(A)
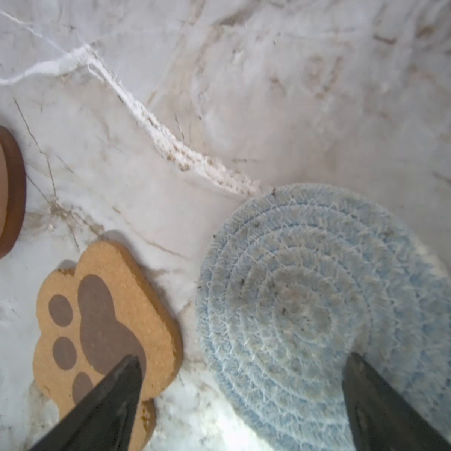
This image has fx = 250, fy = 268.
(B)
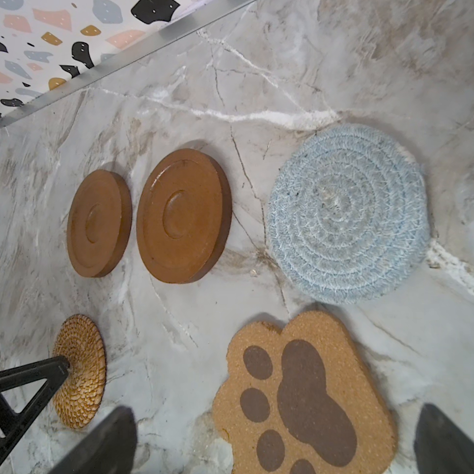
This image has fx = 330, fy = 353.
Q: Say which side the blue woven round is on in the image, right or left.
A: right
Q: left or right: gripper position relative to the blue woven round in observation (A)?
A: left
